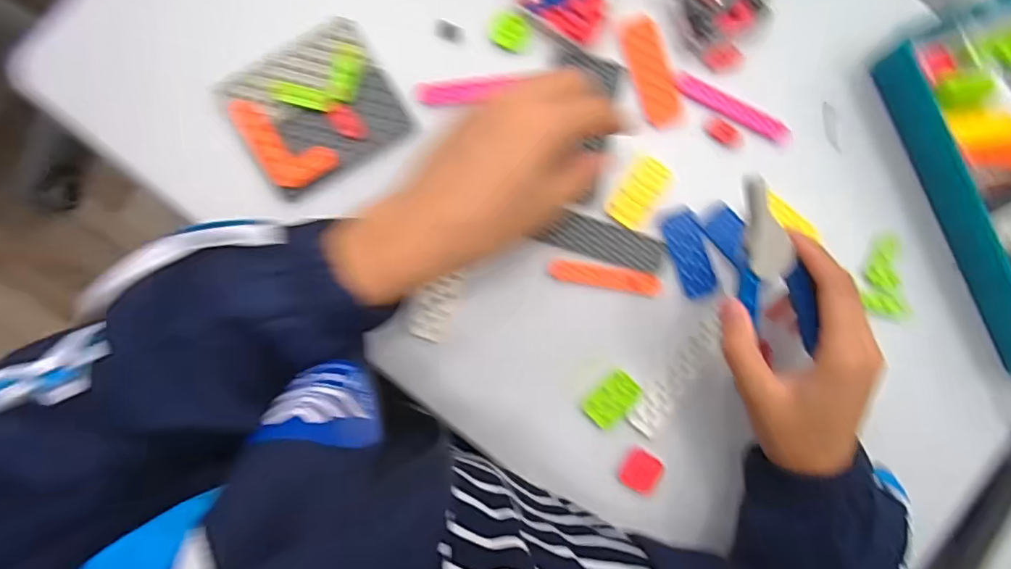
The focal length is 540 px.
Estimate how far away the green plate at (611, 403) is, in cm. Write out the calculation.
Edges: (589, 420), (632, 378)
Real span ≈ 4.1 cm
Apparent span = √((632 − 589)² + (420 − 378)²) = 60 px
Depth = focal length × real span / apparent span = 540 × 4.1 / 60 = 36.9 cm
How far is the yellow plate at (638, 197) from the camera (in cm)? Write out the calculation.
Edges: (658, 160), (618, 224)
Real span ≈ 5.2 cm
Apparent span = √((658 − 618)² + (224 − 160)²) = 75 px
Depth = focal length × real span / apparent span = 540 × 5.2 / 75 = 37.4 cm
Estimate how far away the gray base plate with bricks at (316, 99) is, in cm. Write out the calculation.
Edges: (245, 148), (383, 69)
Real span ≈ 10.4 cm
Apparent span = √((383 − 245)² + (148 − 69)²) = 159 px
Depth = focal length × real span / apparent span = 540 × 10.4 / 159 = 35.3 cm
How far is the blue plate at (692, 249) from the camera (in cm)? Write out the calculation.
Edges: (674, 211), (706, 299)
Real span ≈ 6.5 cm
Apparent span = √((706 − 674)² + (299 − 211)²) = 94 px
Depth = focal length × real span / apparent span = 540 × 6.5 / 94 = 37.3 cm
